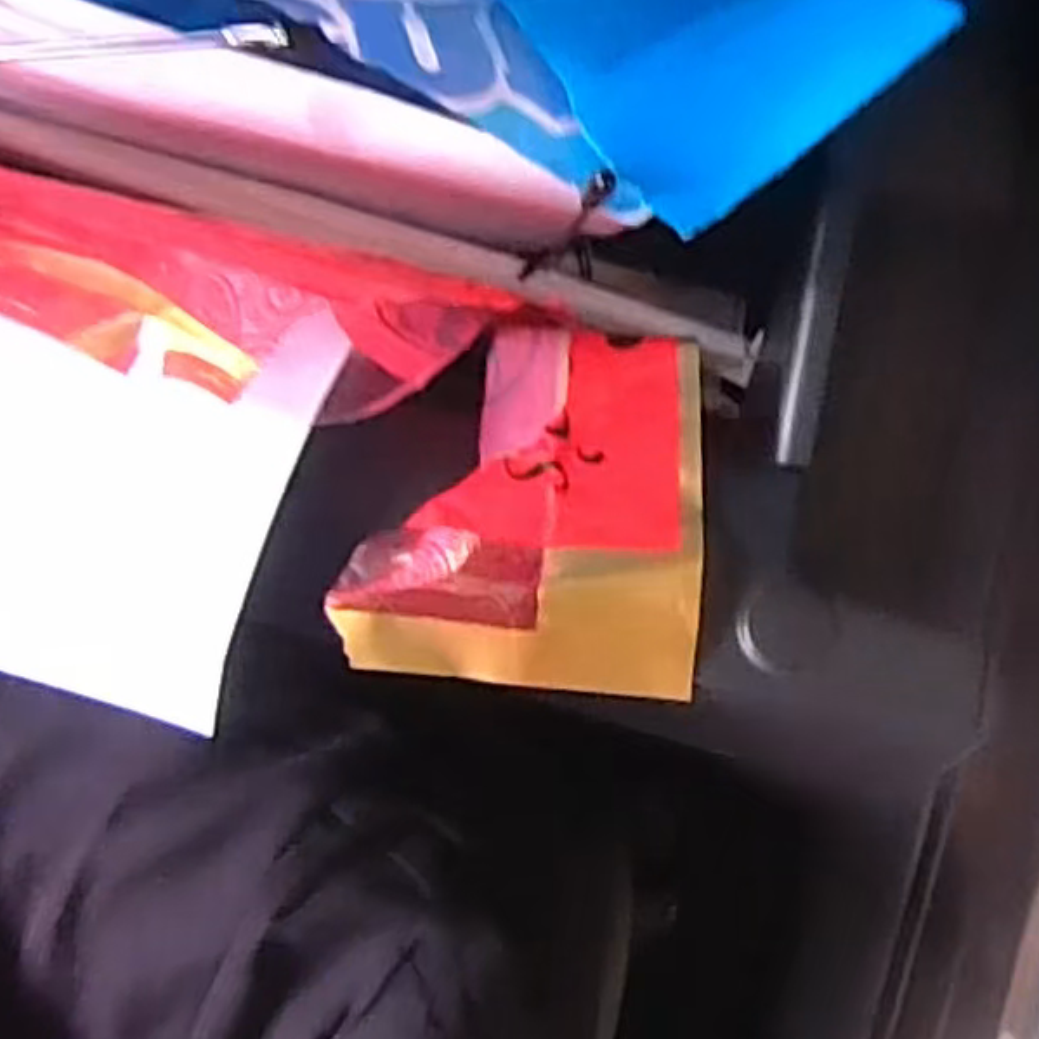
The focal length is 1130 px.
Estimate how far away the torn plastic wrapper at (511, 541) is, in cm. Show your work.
Endpoints: (326, 595), (702, 595)
True span ~ 6.8 cm
Span in the image = 702 - 326 = 376 px
Distance = focal length * true span / span in the image = 1130 * 6.8 / 376 = 20.4 cm
